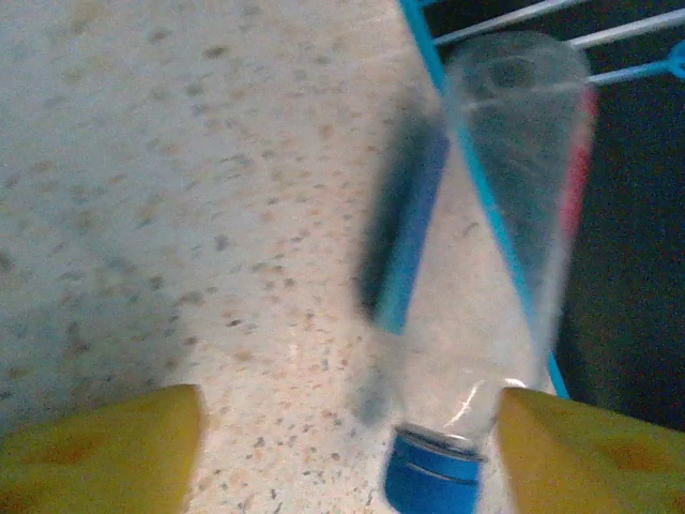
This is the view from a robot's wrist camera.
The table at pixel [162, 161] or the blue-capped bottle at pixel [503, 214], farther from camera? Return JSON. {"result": "blue-capped bottle"}
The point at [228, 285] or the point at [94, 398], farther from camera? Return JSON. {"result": "point at [228, 285]"}
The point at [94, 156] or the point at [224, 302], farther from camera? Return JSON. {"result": "point at [224, 302]"}
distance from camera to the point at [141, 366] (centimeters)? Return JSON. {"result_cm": 9.3}
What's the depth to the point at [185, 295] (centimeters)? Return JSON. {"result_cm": 10.0}
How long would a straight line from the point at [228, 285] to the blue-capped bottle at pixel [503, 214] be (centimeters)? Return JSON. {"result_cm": 8.3}
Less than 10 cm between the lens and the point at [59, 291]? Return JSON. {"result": true}
